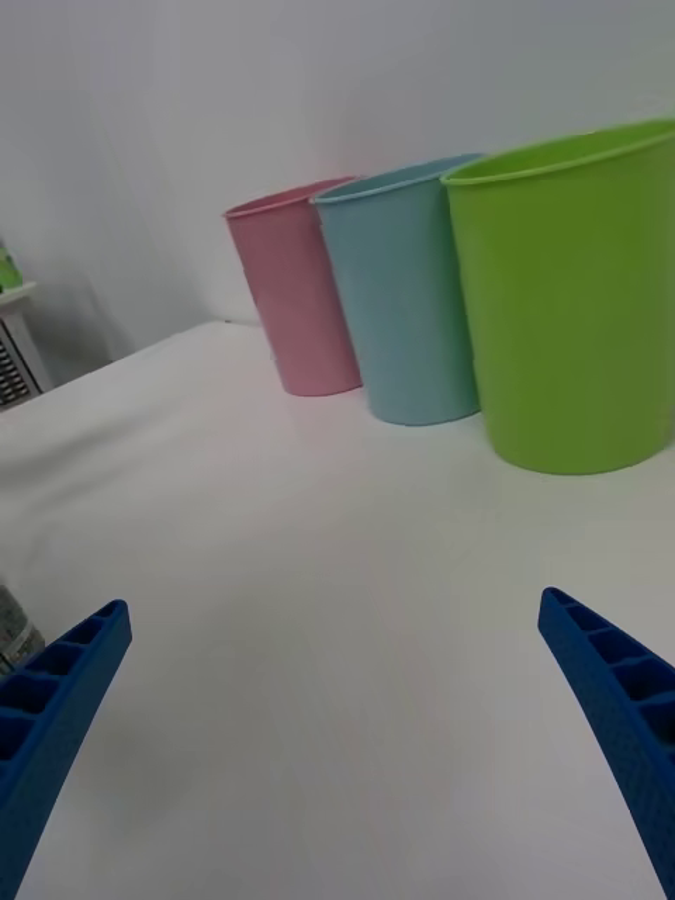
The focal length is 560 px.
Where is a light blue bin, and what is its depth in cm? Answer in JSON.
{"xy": [393, 255], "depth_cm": 46.3}
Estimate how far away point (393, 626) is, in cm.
34.2
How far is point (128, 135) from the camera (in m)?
1.043
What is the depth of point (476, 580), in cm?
35.9
